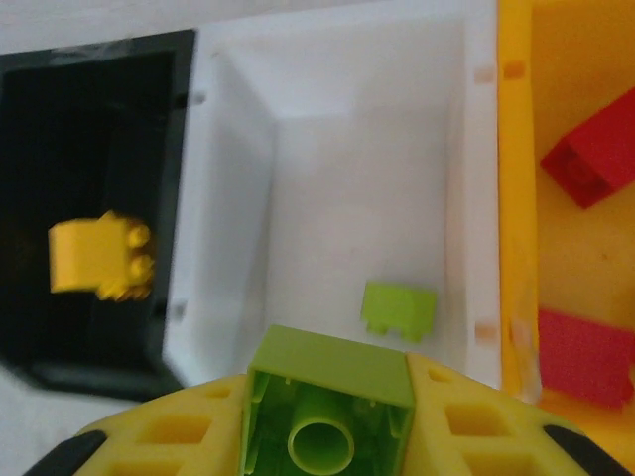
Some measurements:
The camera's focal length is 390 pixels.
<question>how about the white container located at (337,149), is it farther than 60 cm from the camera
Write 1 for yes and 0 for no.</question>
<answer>0</answer>
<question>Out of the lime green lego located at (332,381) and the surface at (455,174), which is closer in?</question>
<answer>lime green lego located at (332,381)</answer>
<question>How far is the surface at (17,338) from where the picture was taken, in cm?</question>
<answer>20.7</answer>
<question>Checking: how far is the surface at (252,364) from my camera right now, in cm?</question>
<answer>7.5</answer>
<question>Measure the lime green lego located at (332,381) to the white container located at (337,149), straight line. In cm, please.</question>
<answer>17.2</answer>
